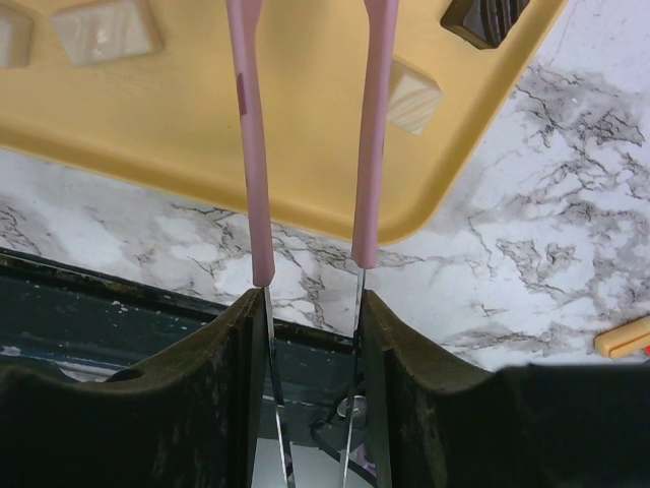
**Question:** Suppose a robot drags the block at (105, 31) a little to the left. Relative to the image, is that away from the centre or toward the centre?
**Answer:** Away from the centre

**Question:** Would tapping the yellow tray at (149, 121) from the right move it closer to the middle of the image?
**Answer:** No

